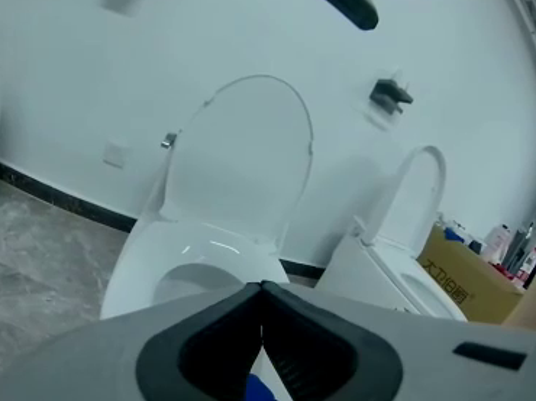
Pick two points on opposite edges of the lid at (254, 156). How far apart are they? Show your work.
True size ~ 34.8 cm
Opposite edges: (177, 136), (308, 170)
Apparent size = sqrt((308 - 177)**2 + (170 - 136)**2) = 135 px
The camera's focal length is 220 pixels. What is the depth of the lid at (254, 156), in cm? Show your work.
Depth = focal length * true size / apparent size = 220 * 34.8 / 135 = 56.7 cm
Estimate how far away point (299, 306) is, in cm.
7.5
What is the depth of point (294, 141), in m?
0.556
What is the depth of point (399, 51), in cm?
80.8
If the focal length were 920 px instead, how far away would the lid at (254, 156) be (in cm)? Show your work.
Depth = focal length * true size / apparent size = 920 * 34.8 / 135 = 237.2 cm
